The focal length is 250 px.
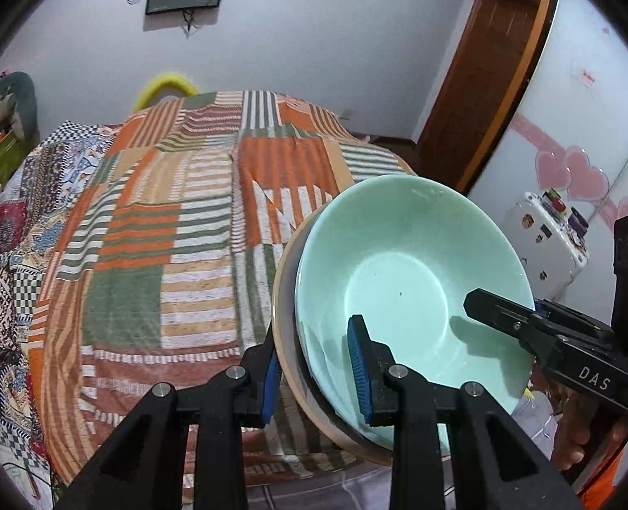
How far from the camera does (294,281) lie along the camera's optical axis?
0.351 ft

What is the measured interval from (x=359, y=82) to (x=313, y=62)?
1.365ft

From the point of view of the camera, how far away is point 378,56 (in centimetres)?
139.6

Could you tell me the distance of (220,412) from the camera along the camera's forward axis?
0.06 m

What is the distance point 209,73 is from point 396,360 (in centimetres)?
160.9

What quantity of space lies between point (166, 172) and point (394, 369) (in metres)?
0.44

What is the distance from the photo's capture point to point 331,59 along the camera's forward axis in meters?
1.33

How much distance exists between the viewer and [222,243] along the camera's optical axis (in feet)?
0.96

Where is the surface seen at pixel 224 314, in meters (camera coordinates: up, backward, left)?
(-0.061, -0.245, 0.092)

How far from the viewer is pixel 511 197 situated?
1014mm

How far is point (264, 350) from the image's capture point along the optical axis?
90 millimetres

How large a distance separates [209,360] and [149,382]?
7.0 centimetres

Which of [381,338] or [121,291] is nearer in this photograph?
[381,338]

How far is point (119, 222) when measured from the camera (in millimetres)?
284

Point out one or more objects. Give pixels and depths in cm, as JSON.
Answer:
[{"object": "patchwork striped blanket", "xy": [186, 239], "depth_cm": 29.3}, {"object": "mint-green bowl", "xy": [406, 276], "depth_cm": 15.6}, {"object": "tan-rimmed outer bowl", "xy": [286, 329], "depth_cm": 9.5}]

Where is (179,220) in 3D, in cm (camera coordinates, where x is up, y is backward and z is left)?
(4.8, -31.2, 18.5)

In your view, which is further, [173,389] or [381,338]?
[381,338]
